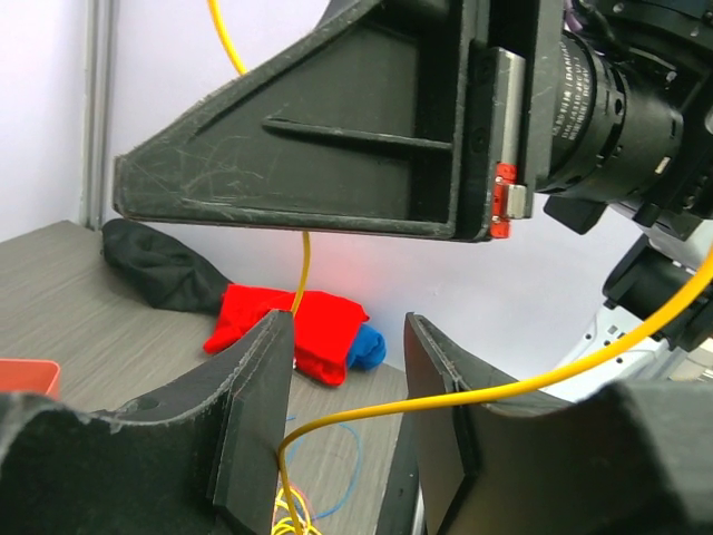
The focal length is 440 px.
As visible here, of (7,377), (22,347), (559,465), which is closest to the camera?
(559,465)

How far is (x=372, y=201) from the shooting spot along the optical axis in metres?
0.119

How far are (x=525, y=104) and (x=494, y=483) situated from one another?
0.315 ft

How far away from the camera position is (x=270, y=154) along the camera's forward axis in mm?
104

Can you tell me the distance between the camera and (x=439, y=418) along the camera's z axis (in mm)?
89

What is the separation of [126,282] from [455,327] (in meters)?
0.558

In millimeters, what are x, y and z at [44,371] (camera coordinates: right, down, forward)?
(-346, 112, 477)

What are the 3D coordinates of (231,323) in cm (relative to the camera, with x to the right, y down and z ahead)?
(-18.8, 8.0, 65.1)

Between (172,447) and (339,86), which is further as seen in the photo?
(339,86)

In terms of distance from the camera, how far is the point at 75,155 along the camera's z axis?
2.508 ft

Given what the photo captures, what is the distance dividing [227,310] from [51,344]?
0.748ft

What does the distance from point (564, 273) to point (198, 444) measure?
70.9 centimetres

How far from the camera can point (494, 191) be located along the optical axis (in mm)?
113

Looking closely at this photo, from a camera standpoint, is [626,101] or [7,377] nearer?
[626,101]

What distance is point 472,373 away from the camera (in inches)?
3.52

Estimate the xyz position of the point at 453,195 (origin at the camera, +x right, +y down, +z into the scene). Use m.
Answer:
(0.026, -0.020, 0.117)

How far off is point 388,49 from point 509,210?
0.178 feet

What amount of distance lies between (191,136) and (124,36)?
2.548 ft

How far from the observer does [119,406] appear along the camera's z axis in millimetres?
522

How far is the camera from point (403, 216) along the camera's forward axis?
123 millimetres

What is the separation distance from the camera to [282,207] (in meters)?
0.107

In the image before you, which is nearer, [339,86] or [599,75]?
[339,86]

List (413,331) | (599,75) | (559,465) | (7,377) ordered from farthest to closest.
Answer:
1. (7,377)
2. (599,75)
3. (413,331)
4. (559,465)
